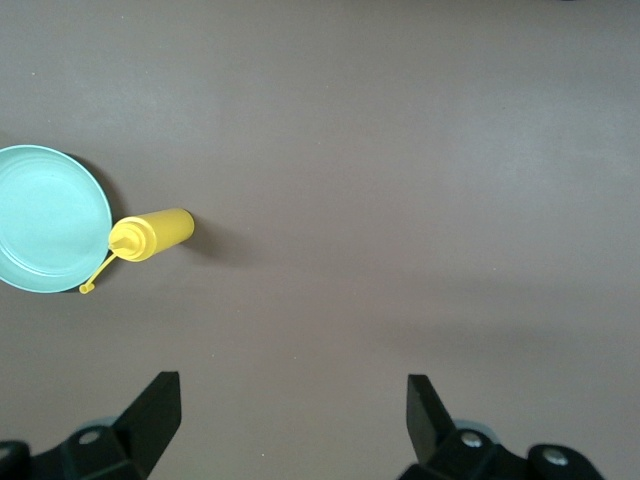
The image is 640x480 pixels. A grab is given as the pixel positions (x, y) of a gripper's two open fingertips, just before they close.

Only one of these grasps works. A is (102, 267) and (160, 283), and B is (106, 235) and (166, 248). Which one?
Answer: B

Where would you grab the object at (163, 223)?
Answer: [[138, 203], [138, 272]]

